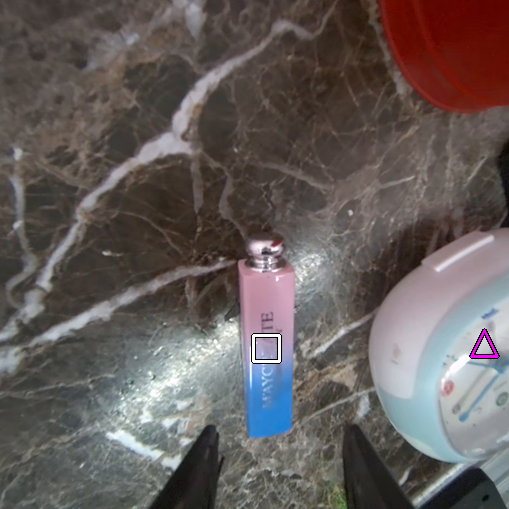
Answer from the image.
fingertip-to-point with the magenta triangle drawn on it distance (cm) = 9.6
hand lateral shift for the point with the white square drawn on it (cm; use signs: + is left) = 0.6
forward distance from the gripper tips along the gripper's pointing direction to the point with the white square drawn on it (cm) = 2.2
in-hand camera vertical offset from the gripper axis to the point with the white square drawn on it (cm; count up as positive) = 0.8
